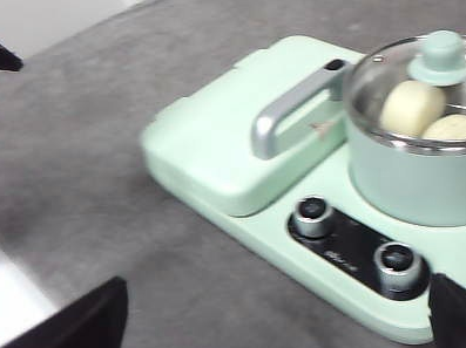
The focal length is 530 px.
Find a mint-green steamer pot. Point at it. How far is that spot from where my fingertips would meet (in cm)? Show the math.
Where the fingertips would meet: at (281, 292), depth ≈ 12.3 cm
Mint-green steamer pot: at (423, 182), depth ≈ 41.1 cm
Forward = object depth − fingertip depth = 41.1 − 12.3 = 28.8 cm
Right of the fingertips ≈ 11.2 cm
Down from the fingertips ≈ -1.7 cm
Total distance = √(forward² + right² + down²) = √(28.8² + 11.2² + (-1.7)²) = 30.9 cm
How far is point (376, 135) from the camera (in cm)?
40.8
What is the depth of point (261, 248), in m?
0.471
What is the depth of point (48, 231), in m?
0.588
